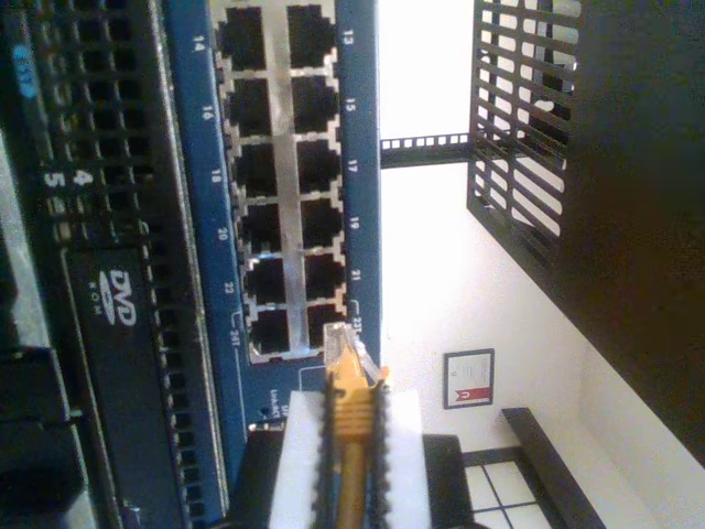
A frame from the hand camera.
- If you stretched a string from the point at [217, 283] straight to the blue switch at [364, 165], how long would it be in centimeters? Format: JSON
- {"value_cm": 5}
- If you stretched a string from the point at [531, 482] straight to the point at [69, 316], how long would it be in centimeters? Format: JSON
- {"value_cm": 306}
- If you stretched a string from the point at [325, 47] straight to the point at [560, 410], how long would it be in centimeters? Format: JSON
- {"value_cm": 312}
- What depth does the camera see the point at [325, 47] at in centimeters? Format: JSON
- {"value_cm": 15}
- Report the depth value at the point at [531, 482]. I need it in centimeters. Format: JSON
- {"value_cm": 295}
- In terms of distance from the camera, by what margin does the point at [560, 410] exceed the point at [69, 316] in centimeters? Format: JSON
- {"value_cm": 289}
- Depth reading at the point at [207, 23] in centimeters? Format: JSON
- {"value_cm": 14}
